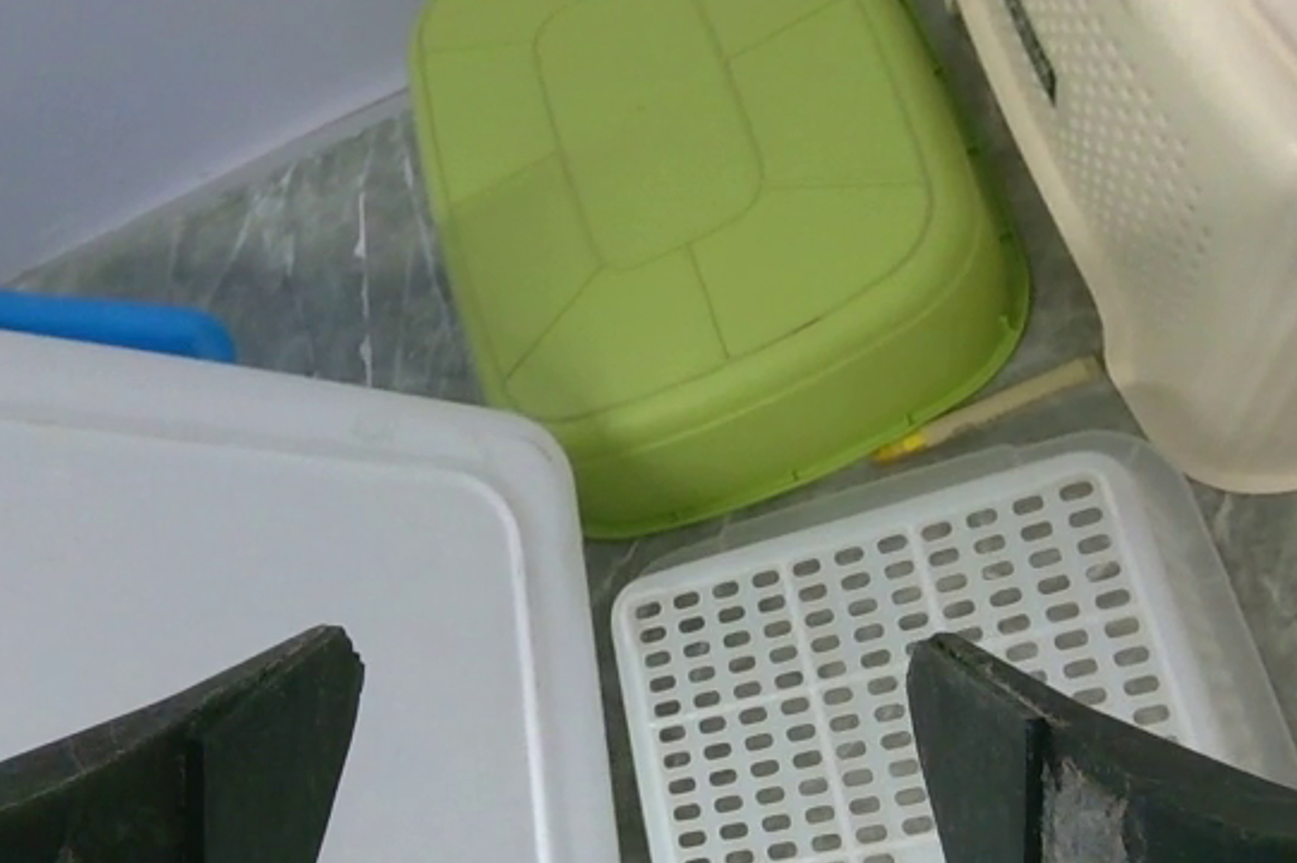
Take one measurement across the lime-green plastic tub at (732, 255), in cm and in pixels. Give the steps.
Physical size ≈ 24.3 cm
Opposite edges: (453, 284), (957, 122)
Size in pixels = √((957 - 453)² + (284 - 122)²) = 529 px
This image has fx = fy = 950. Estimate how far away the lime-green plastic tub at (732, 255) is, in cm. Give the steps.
Distance = focal length × physical size / size in pixels = 950 × 24.3 / 529 = 43.6 cm
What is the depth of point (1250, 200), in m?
0.248
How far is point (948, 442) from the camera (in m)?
0.437
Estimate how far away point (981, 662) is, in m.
0.126
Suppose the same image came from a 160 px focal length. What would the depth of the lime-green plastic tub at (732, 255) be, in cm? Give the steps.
Distance = focal length × physical size / size in pixels = 160 × 24.3 / 529 = 7.3 cm
